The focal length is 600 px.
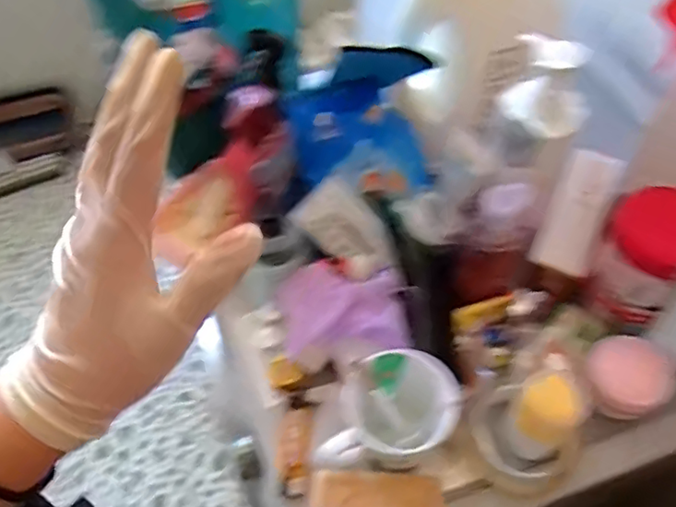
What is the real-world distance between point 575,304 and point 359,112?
0.923 feet

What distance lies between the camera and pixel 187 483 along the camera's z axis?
130.2 centimetres

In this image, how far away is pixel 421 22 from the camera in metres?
0.577

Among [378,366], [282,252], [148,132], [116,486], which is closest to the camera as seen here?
[148,132]

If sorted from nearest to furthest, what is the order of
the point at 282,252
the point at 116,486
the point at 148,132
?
the point at 148,132, the point at 282,252, the point at 116,486

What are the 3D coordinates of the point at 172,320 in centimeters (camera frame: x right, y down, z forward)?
(-6.6, 2.7, 23.9)

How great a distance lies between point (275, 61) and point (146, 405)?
3.426 feet

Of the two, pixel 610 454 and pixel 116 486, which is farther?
pixel 116 486

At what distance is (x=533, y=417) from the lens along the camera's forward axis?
477mm

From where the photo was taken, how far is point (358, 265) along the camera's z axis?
555 mm

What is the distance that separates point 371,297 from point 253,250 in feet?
0.972

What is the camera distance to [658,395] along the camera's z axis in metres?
0.495

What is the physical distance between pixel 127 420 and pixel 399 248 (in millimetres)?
1061

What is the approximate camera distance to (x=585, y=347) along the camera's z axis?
1.776 feet

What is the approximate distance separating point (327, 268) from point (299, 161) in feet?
0.352

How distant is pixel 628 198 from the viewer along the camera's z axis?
1.773 ft

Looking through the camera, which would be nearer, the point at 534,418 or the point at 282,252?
the point at 534,418

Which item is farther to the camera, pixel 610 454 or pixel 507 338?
pixel 507 338

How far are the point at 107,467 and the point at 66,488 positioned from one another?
0.303 feet

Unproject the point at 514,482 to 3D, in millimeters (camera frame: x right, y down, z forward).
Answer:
(148, 192, 502)

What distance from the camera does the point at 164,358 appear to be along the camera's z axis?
251 mm

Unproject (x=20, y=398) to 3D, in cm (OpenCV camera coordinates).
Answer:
(-13.3, 6.1, 25.2)

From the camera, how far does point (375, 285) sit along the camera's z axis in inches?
21.11
